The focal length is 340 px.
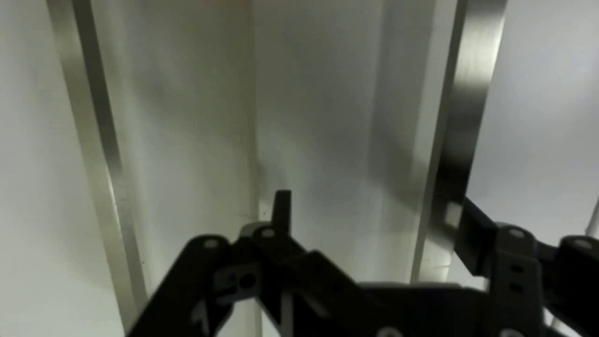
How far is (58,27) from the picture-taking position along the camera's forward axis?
15.0 centimetres

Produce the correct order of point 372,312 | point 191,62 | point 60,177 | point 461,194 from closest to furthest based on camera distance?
point 372,312 → point 461,194 → point 191,62 → point 60,177

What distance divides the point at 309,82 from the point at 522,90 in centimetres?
9.0

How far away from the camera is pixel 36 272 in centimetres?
24.7

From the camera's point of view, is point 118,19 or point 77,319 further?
point 77,319

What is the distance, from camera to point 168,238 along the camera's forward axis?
224mm

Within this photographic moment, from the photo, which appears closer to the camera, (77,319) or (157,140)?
(157,140)

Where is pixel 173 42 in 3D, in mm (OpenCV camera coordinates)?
(-65, -65, 175)

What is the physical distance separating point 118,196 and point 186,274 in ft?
0.34

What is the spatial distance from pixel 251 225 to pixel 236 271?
2.2 centimetres

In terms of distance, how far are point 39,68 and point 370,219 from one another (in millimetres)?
199

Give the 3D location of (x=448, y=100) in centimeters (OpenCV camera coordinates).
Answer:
(5.3, -2.5, 12.4)

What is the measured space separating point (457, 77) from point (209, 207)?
0.509 feet

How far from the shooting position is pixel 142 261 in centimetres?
22.9

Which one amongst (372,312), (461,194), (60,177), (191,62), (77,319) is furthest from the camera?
(77,319)

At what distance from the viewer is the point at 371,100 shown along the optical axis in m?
0.15

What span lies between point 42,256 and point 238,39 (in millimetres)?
208

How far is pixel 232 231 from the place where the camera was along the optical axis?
0.22 m

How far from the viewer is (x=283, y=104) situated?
157mm

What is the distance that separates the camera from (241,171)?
0.20 metres

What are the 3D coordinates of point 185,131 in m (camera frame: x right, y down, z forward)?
(-0.066, -0.022, 0.195)

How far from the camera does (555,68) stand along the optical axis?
0.14m
